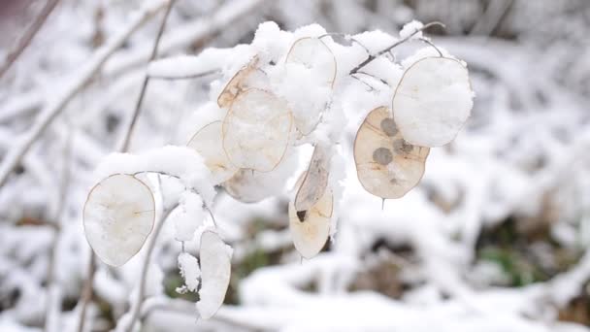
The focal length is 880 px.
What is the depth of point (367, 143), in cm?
37.9
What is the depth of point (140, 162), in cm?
37.7
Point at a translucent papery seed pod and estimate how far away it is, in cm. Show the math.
Position in the image: (309, 82)
Edge pixels: (305, 135), (311, 37)
Apparent span = √((311 - 305)² + (135 - 37)²) = 98 px
Physical span ≈ 4.0 cm
Depth = focal length × physical span / apparent span = 880 × 4.0 / 98 = 35.9 cm
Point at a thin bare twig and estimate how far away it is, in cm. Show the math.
Position in the image: (391, 47)
Edge pixels: (348, 73), (440, 22)
Apparent span = √((440 - 348)² + (73 - 22)²) = 105 px
Physical span ≈ 4.5 cm
Depth = focal length × physical span / apparent span = 880 × 4.5 / 105 = 37.7 cm
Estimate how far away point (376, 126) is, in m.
0.378
